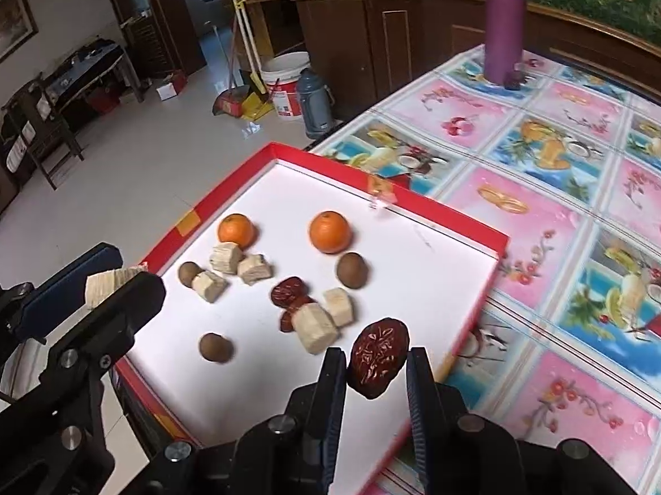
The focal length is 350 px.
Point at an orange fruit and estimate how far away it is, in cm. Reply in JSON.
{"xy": [330, 230], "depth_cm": 26.7}
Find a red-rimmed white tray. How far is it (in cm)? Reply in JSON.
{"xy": [434, 259], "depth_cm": 28.1}
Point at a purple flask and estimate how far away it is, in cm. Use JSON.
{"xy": [503, 62], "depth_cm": 43.3}
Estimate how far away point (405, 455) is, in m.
0.199
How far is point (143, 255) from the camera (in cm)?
136.1
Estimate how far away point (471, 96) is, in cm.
44.3
